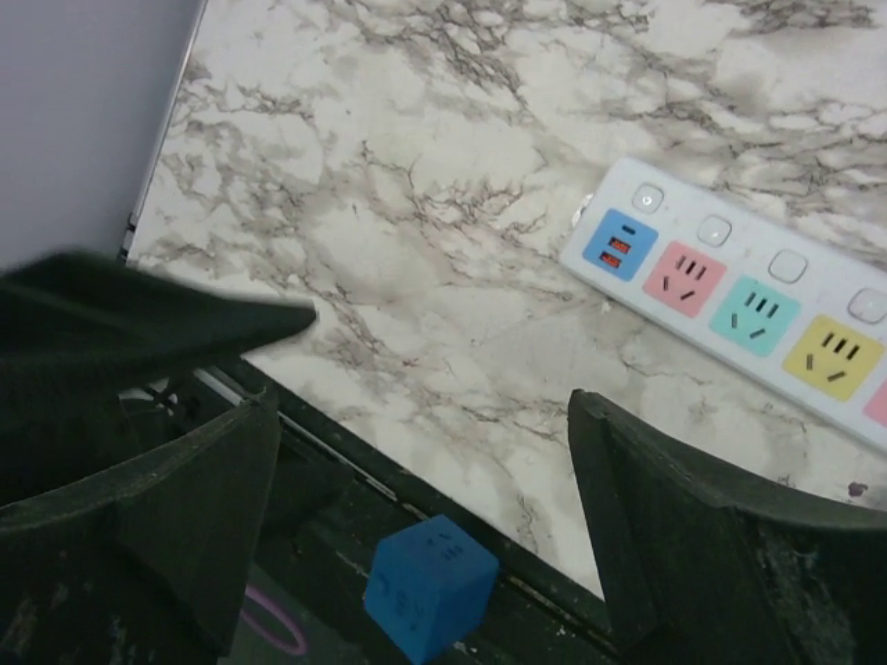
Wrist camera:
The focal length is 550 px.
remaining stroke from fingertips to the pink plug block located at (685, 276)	14.5 cm
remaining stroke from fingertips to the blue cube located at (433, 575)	1.9 cm
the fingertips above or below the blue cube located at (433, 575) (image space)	above
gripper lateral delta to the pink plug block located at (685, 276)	right 14.3 cm
